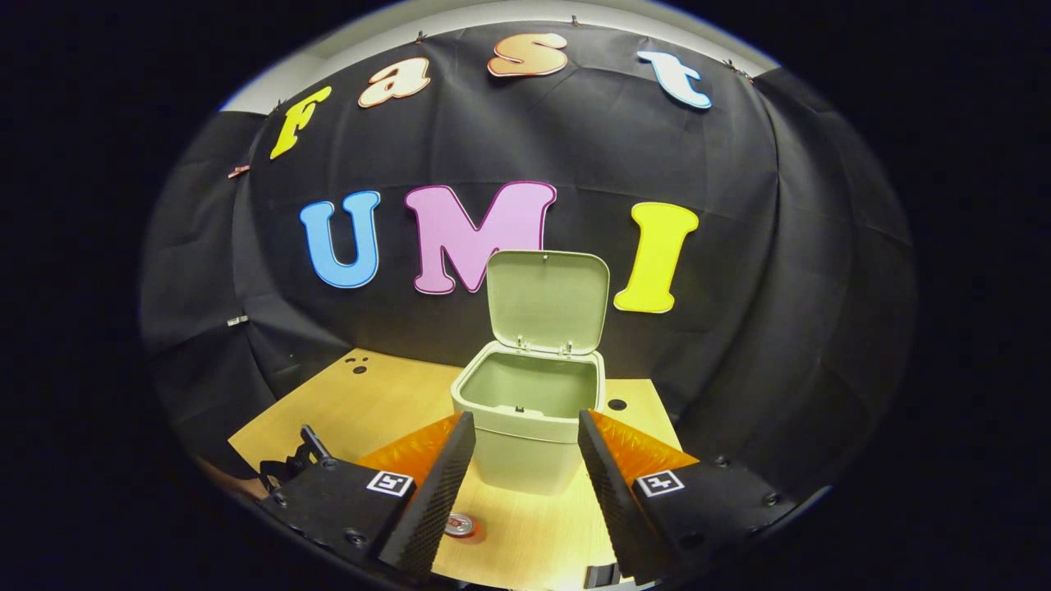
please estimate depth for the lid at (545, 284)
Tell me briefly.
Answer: 39.7 cm or so.
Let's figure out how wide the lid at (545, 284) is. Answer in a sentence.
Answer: My estimate is 18.7 cm.
